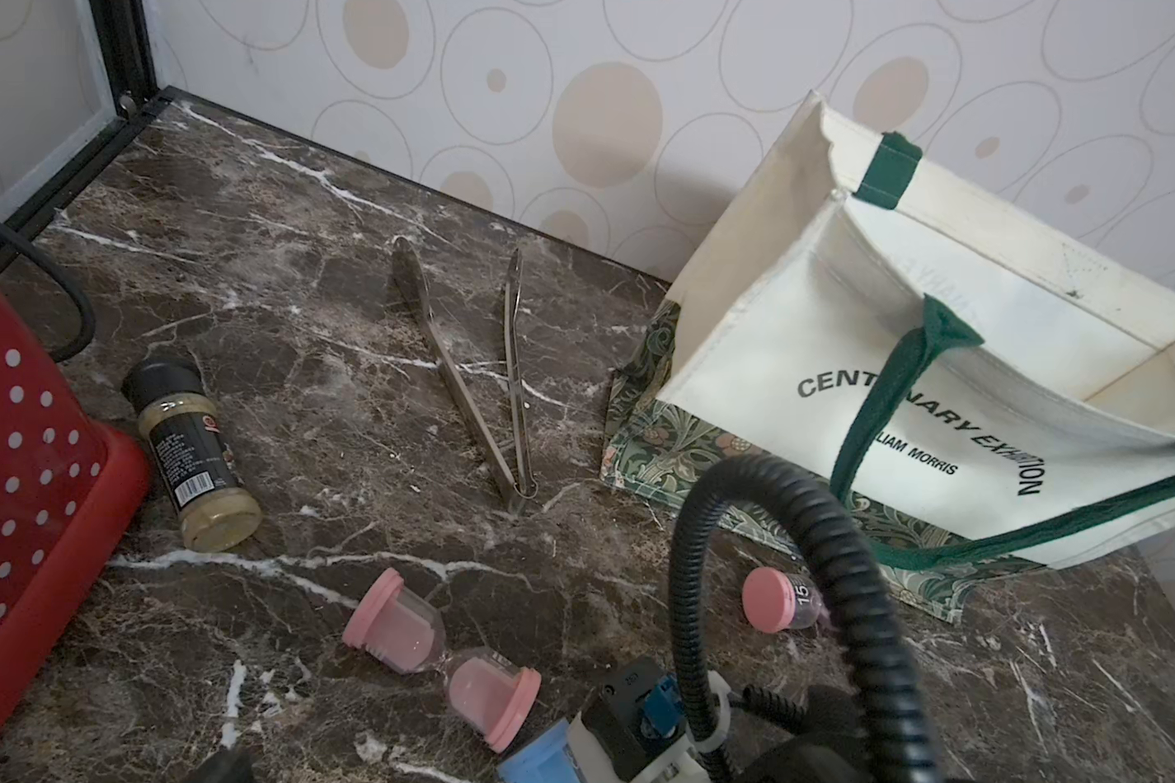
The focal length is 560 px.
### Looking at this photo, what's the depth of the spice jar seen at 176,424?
30 centimetres

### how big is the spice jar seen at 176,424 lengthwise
11 centimetres

